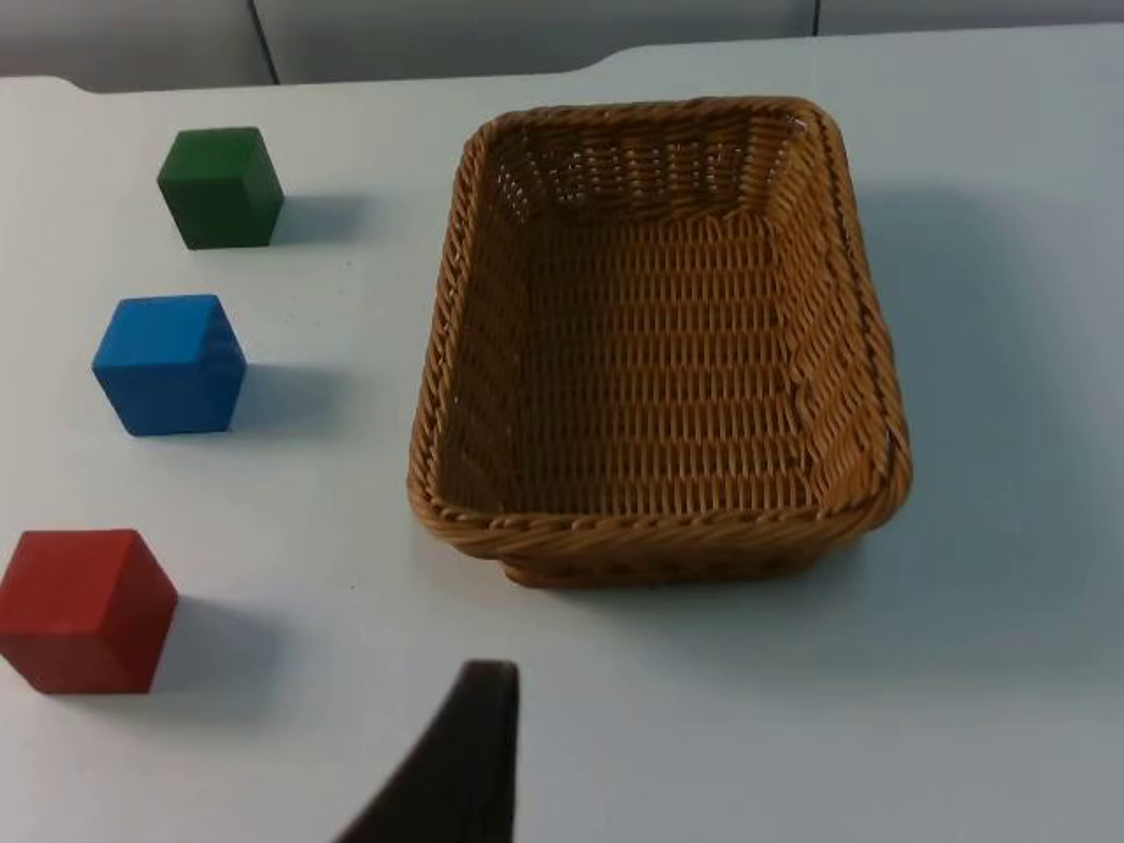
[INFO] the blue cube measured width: 7.6 centimeters
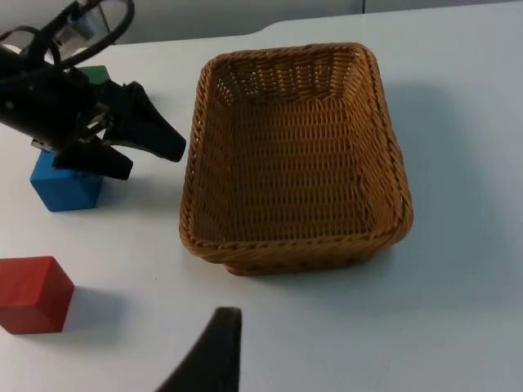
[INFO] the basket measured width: 19.7 centimeters
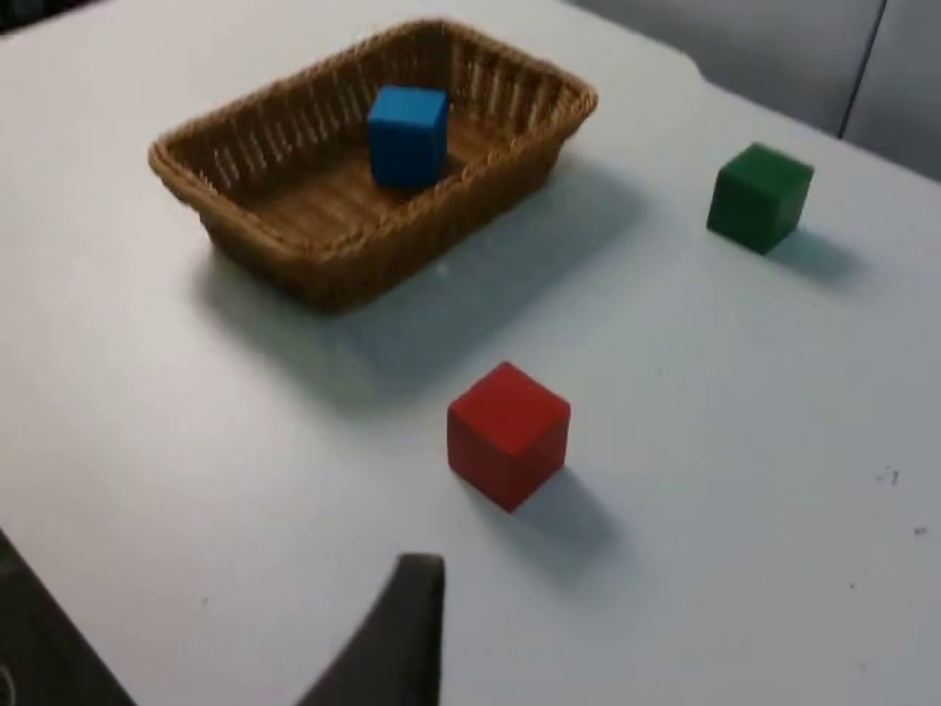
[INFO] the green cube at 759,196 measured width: 6.9 centimeters
